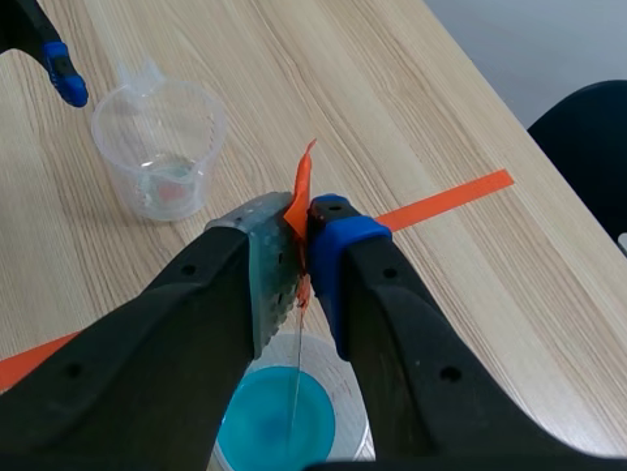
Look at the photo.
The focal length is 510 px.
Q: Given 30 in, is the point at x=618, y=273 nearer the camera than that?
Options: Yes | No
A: Yes
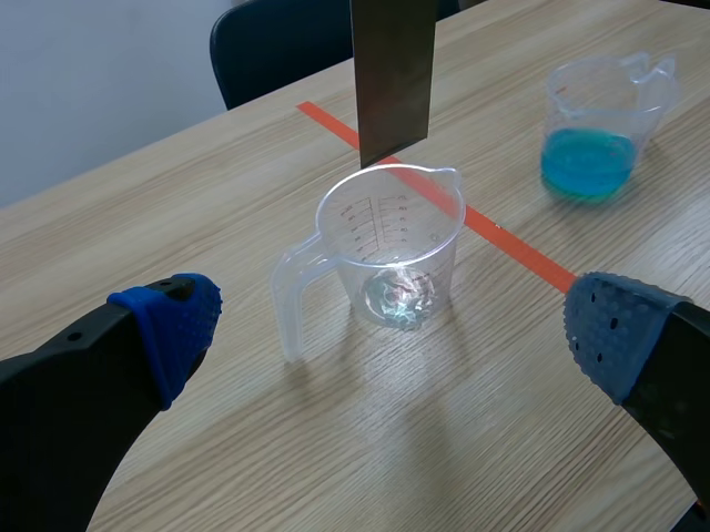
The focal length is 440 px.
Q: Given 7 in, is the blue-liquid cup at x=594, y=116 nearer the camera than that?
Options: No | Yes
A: No
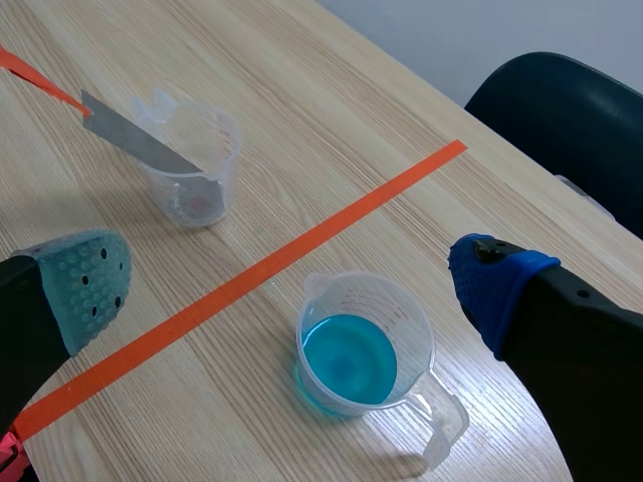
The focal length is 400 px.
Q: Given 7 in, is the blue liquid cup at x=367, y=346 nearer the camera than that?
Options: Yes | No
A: No
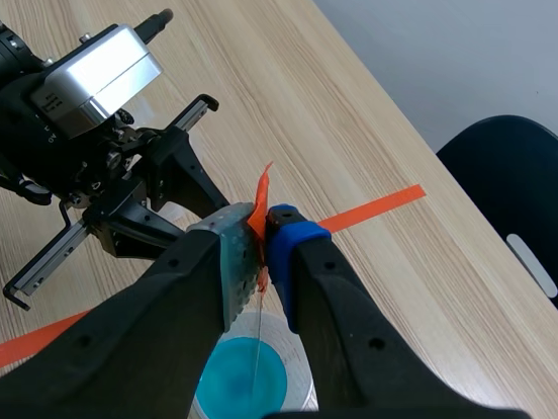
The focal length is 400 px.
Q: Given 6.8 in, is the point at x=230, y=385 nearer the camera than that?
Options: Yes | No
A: No
